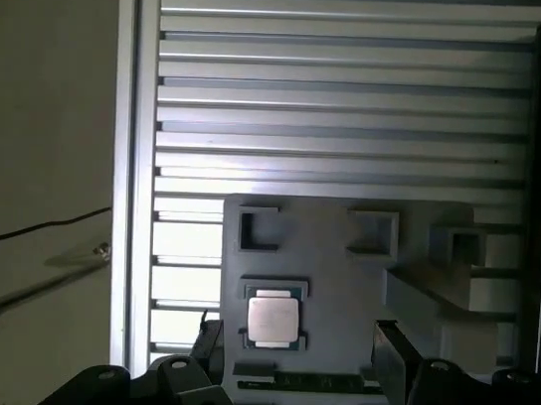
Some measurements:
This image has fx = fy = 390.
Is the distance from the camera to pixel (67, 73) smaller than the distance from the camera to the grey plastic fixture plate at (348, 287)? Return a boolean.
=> False
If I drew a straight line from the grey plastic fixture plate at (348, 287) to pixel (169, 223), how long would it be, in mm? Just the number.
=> 167
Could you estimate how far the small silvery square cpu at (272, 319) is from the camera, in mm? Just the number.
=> 326
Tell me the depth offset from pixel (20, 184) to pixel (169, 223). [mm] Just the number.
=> -813
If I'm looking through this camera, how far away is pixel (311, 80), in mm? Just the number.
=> 346
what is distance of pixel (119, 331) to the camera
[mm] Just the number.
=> 348
